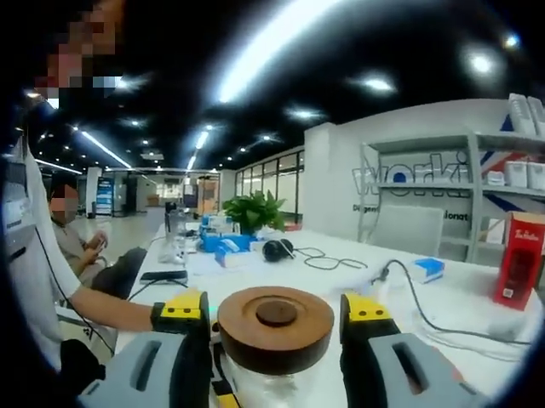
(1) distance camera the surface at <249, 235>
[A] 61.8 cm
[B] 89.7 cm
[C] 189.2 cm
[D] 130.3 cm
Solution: B
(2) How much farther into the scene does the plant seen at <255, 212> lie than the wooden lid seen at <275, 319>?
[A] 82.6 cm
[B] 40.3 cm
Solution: A
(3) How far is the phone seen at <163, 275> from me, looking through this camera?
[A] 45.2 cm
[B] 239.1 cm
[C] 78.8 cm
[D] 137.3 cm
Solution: A
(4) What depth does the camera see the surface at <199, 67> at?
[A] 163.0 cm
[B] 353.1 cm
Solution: A
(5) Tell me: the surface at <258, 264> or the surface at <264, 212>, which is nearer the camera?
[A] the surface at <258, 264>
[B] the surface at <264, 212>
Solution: A
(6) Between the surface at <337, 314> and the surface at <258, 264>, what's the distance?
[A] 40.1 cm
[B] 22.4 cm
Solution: A
